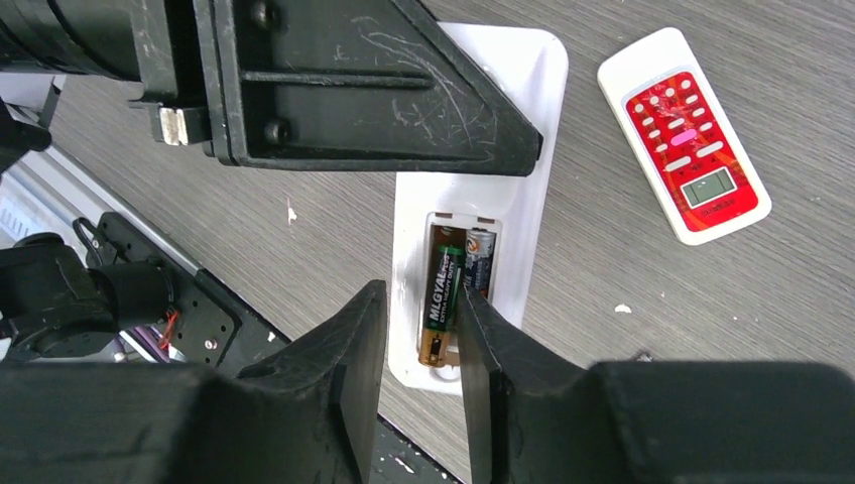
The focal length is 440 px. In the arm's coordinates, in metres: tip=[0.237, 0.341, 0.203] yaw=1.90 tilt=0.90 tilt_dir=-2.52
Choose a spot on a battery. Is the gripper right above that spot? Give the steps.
Battery: at (447, 267)
Going straight down, the gripper lands at: (421, 292)
Gap right in the image ≈ 0.010 m
Gap up in the image ≈ 0.009 m
Image right, in the arm's axes = (cos(yaw), sin(yaw)) = (cos(1.90), sin(1.90)) = (-0.323, 0.946)
Image up, in the arm's axes = (-sin(yaw), cos(yaw)) = (-0.946, -0.323)
Move = gap right × image right + gap up × image up = 0.010 × (-0.323, 0.946) + 0.009 × (-0.946, -0.323) = (-0.012, 0.007) m
Target = tip + move = (0.237, 0.341) + (-0.012, 0.007) = (0.225, 0.348) m
Distance to move = √((-0.012)² + 0.007²) = 0.014 m
Lined up (within 0.02 m)? 0.014 < 0.02, so yes
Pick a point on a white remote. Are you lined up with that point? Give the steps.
White remote: at (657, 90)
Going straight down, the gripper lands at: (421, 292)
Gap right in the image ≈ 0.093 m
Gap up in the image ≈ 0.110 m
Image right, in the arm's axes = (cos(yaw), sin(yaw)) = (cos(1.90), sin(1.90)) = (-0.323, 0.946)
Image up, in the arm's axes = (-sin(yaw), cos(yaw)) = (-0.946, -0.323)
Move = gap right × image right + gap up × image up = 0.093 × (-0.323, 0.946) + 0.110 × (-0.946, -0.323) = (-0.134, 0.052) m
Target = tip + move = (0.237, 0.341) + (-0.134, 0.052) = (0.103, 0.393) m
Distance to move = √((-0.134)² + 0.052²) = 0.144 m
Lined up (within 0.02 m)? 0.144 ≥ 0.02, so no
